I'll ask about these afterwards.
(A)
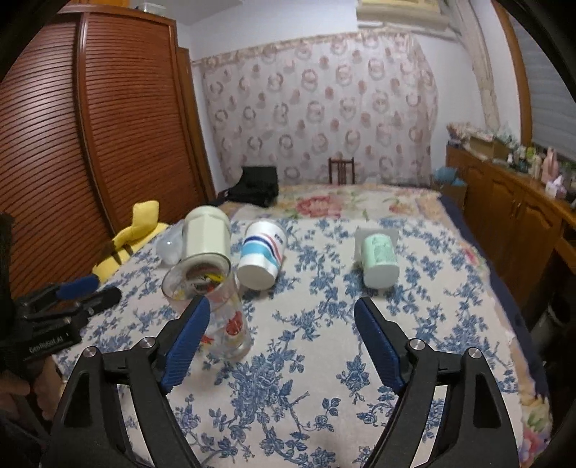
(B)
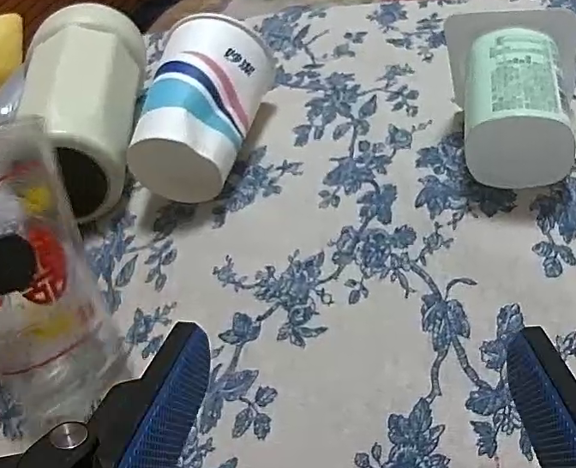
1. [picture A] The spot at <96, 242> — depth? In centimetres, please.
70.2 centimeters
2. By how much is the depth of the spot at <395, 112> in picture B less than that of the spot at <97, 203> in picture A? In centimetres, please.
42.1 centimeters
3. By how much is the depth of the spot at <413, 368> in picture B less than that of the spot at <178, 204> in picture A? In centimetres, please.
101.5 centimeters
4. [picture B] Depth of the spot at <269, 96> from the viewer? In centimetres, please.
32.3 centimeters
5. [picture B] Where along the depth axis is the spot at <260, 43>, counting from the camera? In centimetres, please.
28.1 centimeters
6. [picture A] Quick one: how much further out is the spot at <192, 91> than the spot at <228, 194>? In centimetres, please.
25.6 centimeters
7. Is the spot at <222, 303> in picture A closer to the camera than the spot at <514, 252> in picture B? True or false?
True
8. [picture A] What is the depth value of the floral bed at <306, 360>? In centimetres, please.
19.9 centimeters
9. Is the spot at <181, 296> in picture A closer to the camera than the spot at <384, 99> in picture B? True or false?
True
